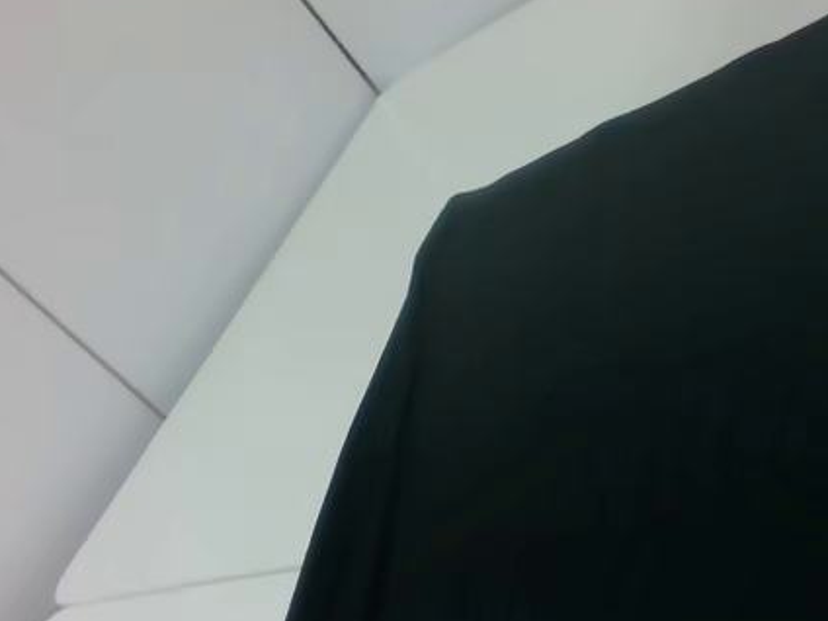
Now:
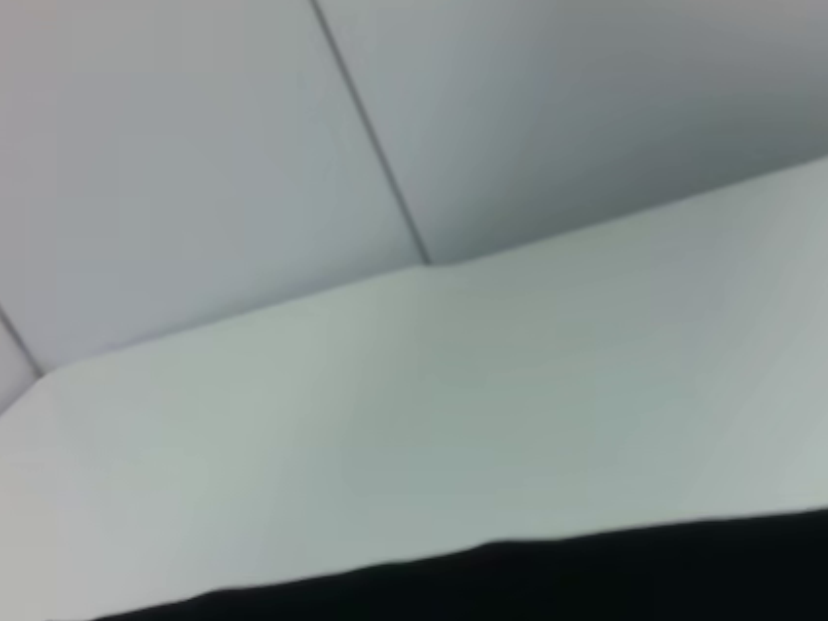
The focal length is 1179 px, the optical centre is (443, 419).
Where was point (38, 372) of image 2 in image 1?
[376, 91]
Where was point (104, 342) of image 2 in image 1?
[433, 45]
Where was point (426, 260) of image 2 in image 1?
out of view
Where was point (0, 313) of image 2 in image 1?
[331, 35]
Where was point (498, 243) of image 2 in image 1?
out of view
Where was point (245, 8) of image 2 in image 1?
out of view
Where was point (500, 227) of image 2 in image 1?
out of view
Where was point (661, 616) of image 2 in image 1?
out of view
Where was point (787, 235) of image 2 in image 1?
out of view
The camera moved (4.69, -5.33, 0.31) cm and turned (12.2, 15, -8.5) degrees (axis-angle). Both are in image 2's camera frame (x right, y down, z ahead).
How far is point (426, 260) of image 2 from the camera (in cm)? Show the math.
Match in image 1: out of view, so can't triangulate
Estimated depth ≈ 91.2 cm
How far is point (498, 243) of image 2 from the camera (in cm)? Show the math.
Match in image 1: out of view, so can't triangulate
Estimated depth ≈ 88.6 cm
